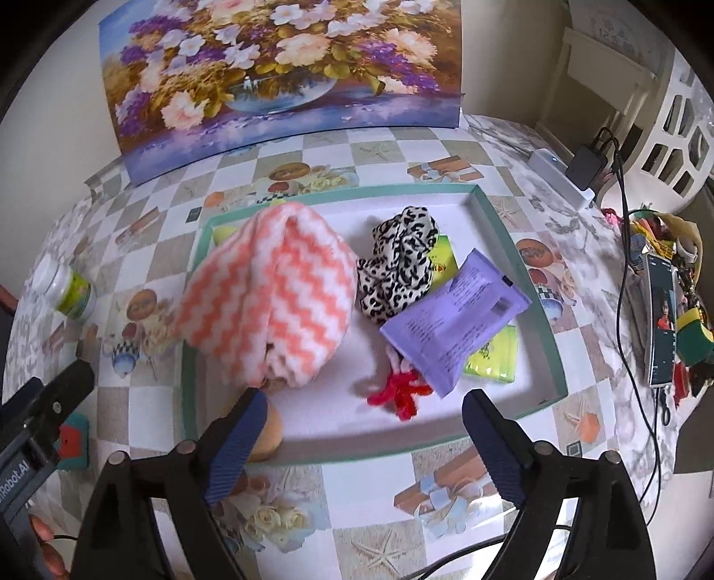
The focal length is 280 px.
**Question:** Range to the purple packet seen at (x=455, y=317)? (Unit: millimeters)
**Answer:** around 177 mm

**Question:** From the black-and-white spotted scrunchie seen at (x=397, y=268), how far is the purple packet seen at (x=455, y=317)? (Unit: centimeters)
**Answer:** around 5.4 cm

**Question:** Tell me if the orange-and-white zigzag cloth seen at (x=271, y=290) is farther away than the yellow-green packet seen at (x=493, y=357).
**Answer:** no

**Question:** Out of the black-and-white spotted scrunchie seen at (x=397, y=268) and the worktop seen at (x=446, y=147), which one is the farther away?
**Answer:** the worktop

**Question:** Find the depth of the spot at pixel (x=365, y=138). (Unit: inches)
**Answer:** around 13.2 in

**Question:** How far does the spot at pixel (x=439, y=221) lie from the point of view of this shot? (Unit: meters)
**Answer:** around 0.263 m

